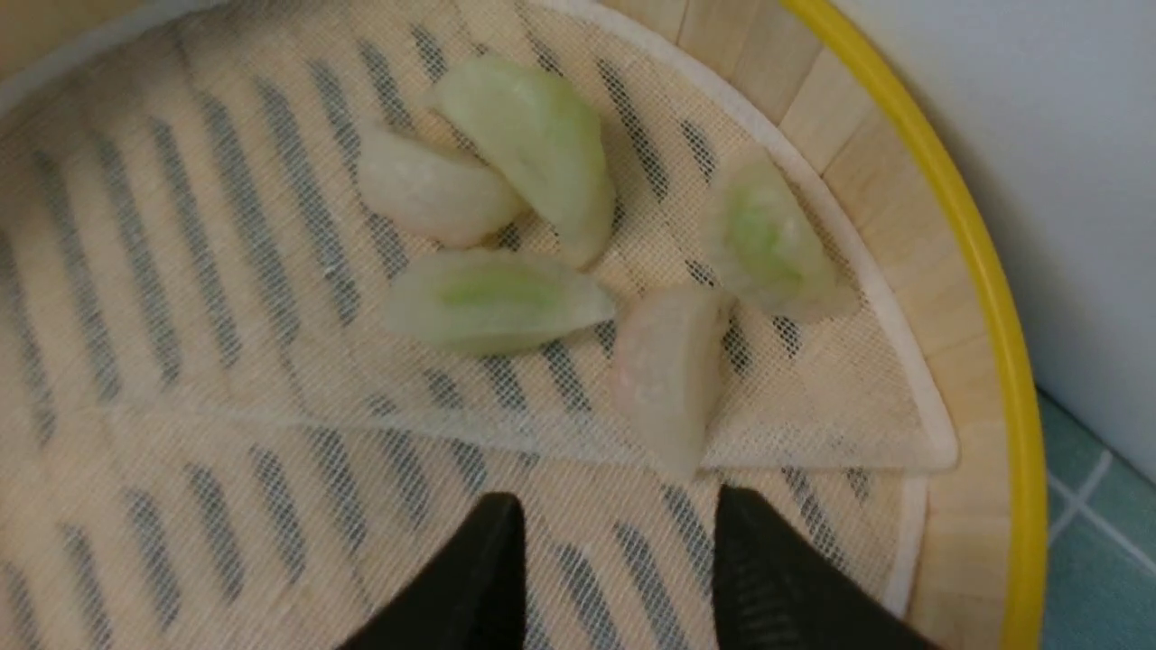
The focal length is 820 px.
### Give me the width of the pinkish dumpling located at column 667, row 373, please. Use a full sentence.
For the pinkish dumpling located at column 667, row 373, the width is 2.8 cm.

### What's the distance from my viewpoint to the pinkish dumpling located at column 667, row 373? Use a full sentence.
The pinkish dumpling located at column 667, row 373 appears at a camera distance of 20.0 cm.

